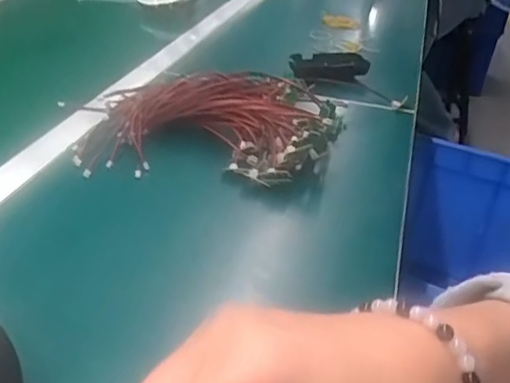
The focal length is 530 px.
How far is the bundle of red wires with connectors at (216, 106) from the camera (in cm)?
58.4
